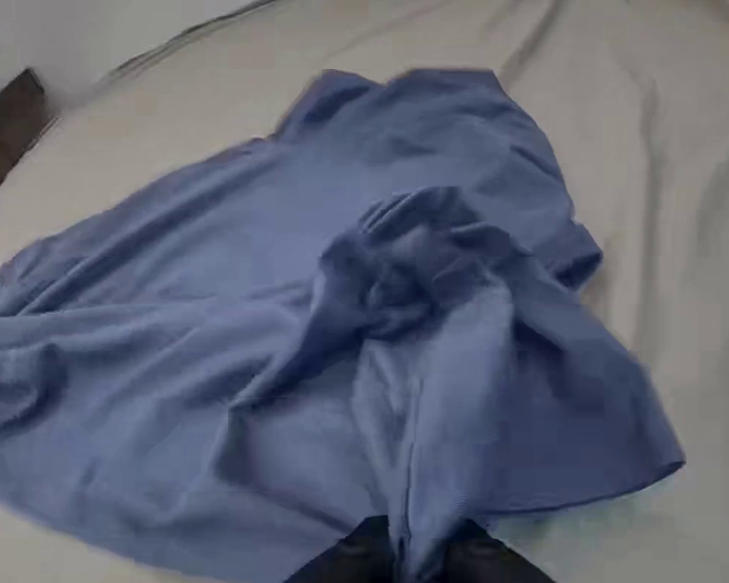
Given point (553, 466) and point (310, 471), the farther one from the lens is point (310, 471).
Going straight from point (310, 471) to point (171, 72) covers 36.0 inches.
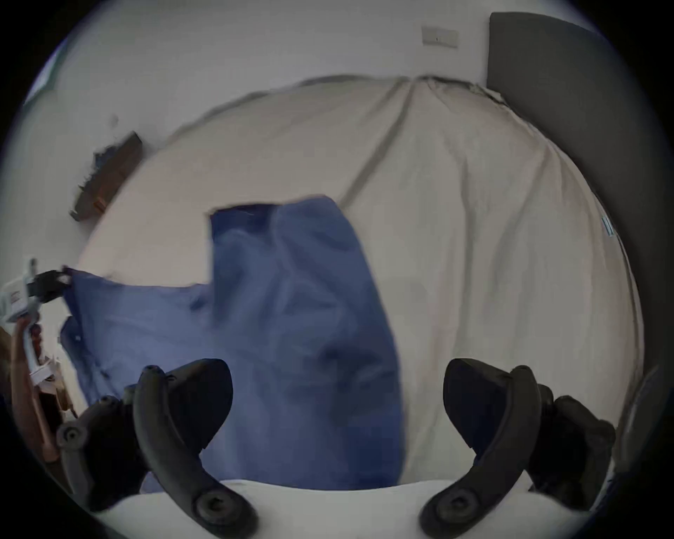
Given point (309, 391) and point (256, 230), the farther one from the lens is point (256, 230).
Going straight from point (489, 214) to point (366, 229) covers 5.8 inches.
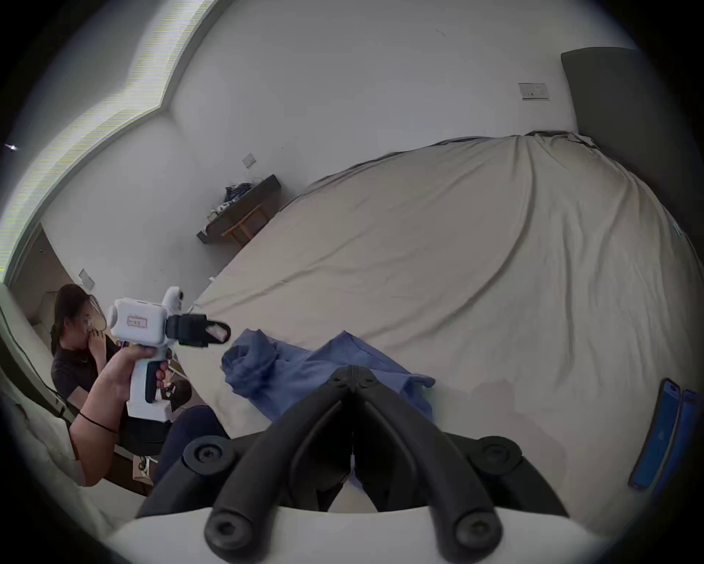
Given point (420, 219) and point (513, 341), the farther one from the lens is point (420, 219).
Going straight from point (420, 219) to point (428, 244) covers 4.7 inches.
